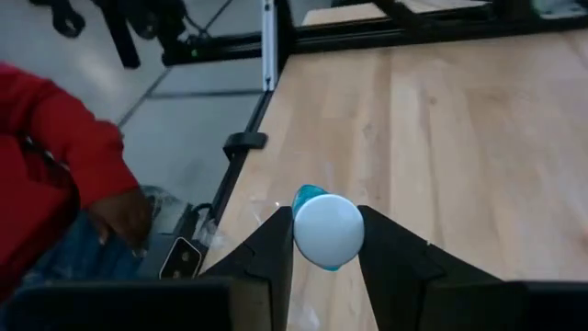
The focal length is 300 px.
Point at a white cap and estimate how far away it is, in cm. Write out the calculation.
Pixel: (327, 220)
Opposite edges: (308, 200), (349, 260)
Size in pixels = sqrt((349 - 308)^2 + (260 - 200)^2) = 73 px
Physical size: about 2.2 cm
Depth = focal length * physical size / size in pixels = 300 * 2.2 / 73 = 9.0 cm
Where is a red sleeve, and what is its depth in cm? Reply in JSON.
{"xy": [43, 114], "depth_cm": 40.6}
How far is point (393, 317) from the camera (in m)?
0.07
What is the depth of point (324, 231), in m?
0.09
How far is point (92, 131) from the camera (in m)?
0.39
